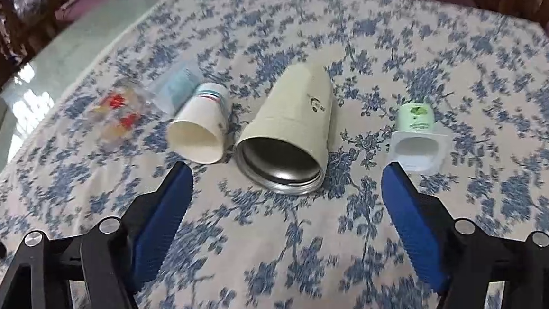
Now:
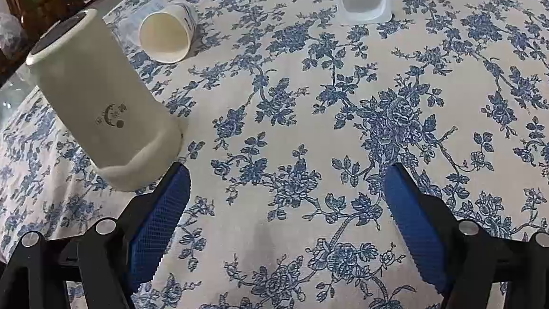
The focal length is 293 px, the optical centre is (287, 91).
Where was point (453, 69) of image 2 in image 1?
hidden
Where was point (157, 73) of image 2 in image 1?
hidden
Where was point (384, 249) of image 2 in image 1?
out of view
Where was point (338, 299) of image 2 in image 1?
out of view
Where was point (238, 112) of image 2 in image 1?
[270, 268]
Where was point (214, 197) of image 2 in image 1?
out of view
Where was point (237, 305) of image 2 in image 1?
out of view
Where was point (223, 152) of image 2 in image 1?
out of view
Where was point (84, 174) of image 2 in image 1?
hidden
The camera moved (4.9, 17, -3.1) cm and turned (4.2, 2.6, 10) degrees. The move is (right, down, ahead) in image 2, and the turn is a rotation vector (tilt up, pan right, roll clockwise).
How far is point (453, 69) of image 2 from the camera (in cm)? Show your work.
Match in image 1: hidden, so can't triangulate
Depth by eye: about 24.1 cm
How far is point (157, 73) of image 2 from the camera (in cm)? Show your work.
Match in image 1: hidden, so can't triangulate
Depth by eye: about 35.2 cm
